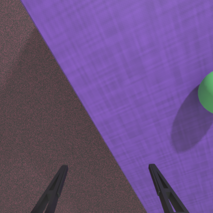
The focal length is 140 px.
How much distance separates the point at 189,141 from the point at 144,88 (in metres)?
0.119

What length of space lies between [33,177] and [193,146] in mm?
1612

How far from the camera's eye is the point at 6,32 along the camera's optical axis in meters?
0.889

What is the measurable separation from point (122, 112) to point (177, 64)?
0.307 ft

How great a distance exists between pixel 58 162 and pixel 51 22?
4.563 feet

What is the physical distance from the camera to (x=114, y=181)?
143.8cm

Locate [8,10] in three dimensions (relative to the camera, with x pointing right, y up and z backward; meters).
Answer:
(-0.596, 0.584, -0.843)

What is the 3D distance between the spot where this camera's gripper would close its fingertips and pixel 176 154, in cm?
16.2

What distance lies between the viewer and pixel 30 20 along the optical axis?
0.864 m

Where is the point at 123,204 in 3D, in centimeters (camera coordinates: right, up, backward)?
(20.1, -114.1, -158.9)

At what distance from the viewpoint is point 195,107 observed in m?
0.194

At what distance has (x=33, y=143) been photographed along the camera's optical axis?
4.053 ft

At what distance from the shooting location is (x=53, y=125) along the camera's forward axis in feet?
3.816

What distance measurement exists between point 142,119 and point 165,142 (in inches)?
2.31

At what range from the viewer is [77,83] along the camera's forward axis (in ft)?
0.587

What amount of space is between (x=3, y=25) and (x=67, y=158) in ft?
3.719

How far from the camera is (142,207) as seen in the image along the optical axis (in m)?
1.613

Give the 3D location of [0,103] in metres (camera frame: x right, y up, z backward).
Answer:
(-0.828, 0.019, -1.083)

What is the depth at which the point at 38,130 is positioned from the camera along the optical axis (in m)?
1.183
